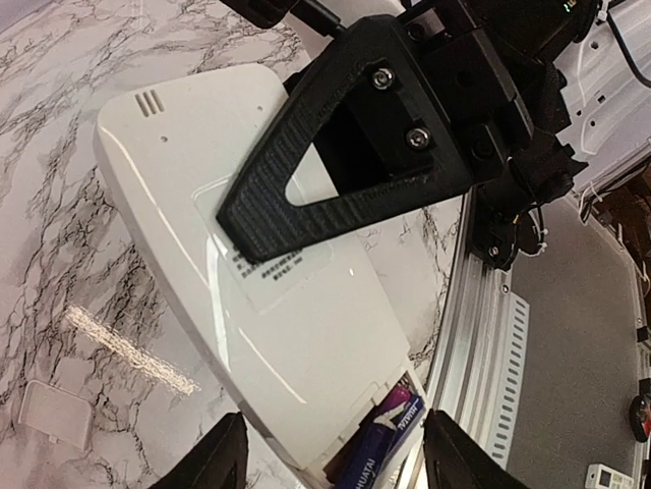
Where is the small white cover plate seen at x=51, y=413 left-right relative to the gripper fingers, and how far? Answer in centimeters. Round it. Maybe 20 cm to the left.
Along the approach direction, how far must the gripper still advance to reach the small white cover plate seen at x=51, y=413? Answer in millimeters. Something like 44 mm.
